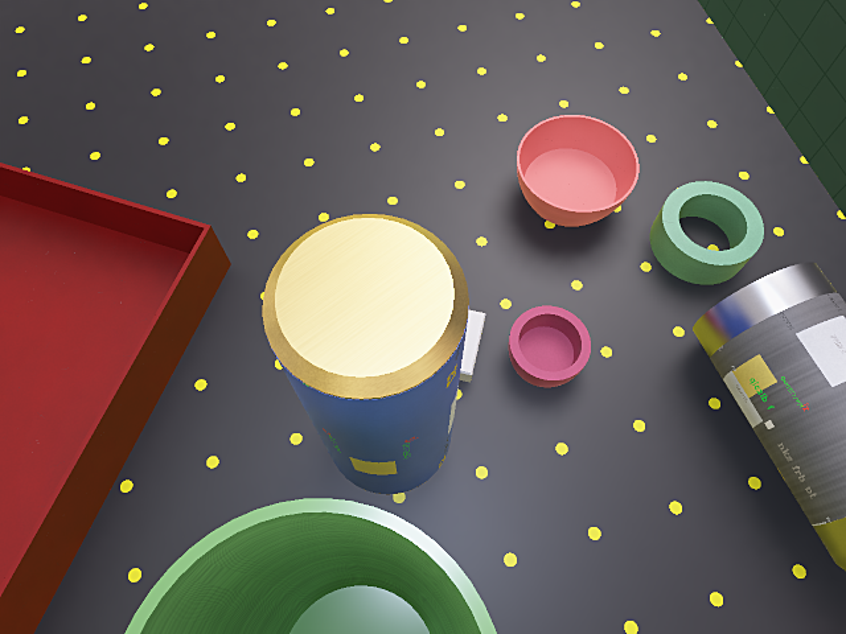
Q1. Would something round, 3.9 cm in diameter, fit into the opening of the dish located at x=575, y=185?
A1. yes

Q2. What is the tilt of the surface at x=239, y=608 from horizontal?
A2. 86 degrees

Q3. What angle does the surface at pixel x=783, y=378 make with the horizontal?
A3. 49 degrees

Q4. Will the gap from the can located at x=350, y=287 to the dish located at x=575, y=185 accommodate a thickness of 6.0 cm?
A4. yes

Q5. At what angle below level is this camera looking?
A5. 65 degrees

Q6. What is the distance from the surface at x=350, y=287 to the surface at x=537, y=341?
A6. 15.4 cm

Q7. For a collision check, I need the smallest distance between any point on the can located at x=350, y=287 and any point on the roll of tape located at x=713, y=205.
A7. 13.1 cm

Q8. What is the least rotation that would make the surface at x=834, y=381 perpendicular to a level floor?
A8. 70 degrees

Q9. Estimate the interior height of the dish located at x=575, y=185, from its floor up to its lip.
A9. 1.9 cm

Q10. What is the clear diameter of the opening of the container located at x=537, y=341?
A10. 2.8 cm

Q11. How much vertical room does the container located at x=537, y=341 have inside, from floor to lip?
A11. 1.1 cm

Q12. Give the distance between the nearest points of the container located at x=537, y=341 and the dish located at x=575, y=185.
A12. 4.7 cm

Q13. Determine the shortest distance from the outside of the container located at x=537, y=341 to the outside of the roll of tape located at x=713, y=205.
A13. 6.0 cm

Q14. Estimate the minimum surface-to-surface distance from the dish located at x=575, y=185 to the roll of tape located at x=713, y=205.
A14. 1.7 cm

